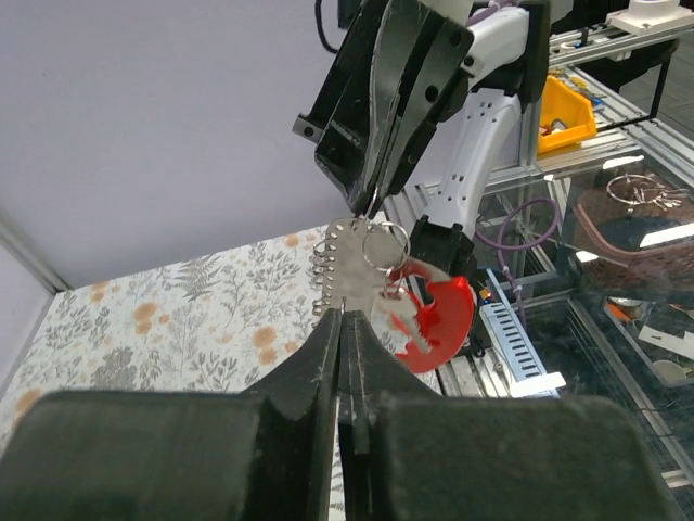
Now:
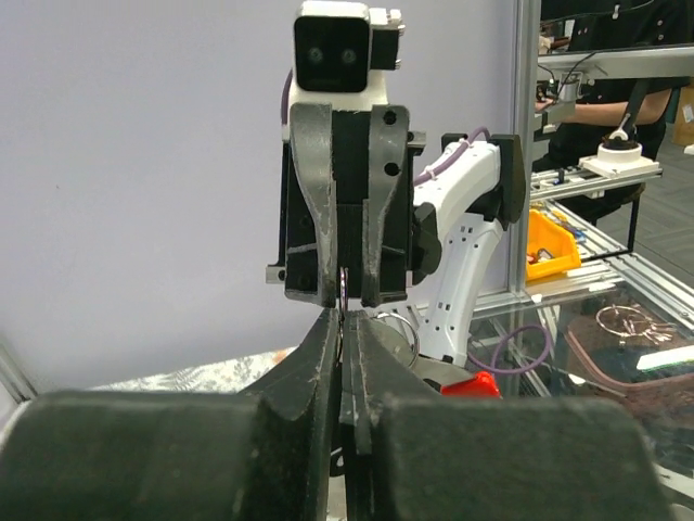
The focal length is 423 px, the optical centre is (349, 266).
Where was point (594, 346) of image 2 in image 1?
[602, 218]
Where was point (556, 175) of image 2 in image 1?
[579, 36]
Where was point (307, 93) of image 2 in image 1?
out of view
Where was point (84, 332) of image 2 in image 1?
[100, 226]
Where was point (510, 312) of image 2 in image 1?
[519, 186]
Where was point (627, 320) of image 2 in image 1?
[638, 189]
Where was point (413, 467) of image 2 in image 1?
on the gripper
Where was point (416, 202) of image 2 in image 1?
hidden
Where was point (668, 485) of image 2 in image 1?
[656, 336]
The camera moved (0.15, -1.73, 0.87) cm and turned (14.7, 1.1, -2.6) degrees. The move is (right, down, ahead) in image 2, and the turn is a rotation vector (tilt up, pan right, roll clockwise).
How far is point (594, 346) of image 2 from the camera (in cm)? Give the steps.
Same point in image 1: (602, 218)
Lens distortion: small
Without the rotation = (602, 218) rotated by (-14.7, -1.1, 2.6) degrees = (592, 338)
Shift in y = 338 - 346 = -8 px, too small to triangulate
Depth ≈ 70.1 cm
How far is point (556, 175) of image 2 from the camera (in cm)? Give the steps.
Same point in image 1: (579, 36)
Lens distortion: small
Without the rotation = (579, 36) rotated by (-14.7, -1.1, 2.6) degrees = (555, 172)
Shift in y = 172 - 175 = -3 px, too small to triangulate
Depth ≈ 135.2 cm
